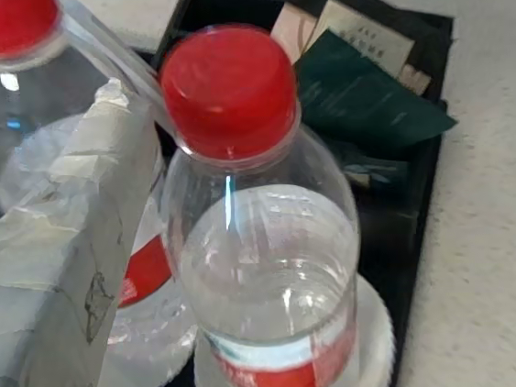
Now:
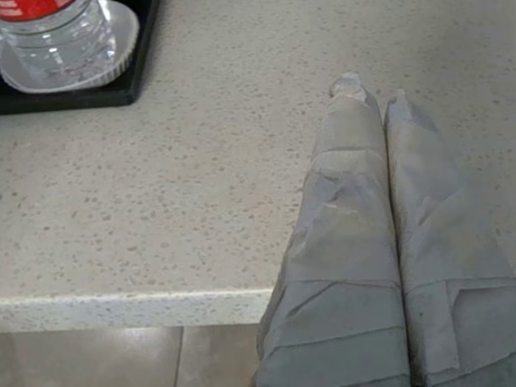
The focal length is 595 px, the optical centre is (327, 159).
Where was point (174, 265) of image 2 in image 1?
out of view
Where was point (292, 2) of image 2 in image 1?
out of view
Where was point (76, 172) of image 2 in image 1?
out of view
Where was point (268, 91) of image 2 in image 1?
out of view
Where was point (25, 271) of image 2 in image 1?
out of view
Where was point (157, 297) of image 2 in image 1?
out of view
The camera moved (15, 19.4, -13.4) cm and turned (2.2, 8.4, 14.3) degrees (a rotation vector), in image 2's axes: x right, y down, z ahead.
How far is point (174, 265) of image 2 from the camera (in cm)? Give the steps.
Match in image 1: out of view, so can't triangulate
Estimated depth ≈ 29.1 cm
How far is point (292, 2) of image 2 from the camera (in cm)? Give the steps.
Match in image 1: out of view, so can't triangulate
Estimated depth ≈ 41.6 cm
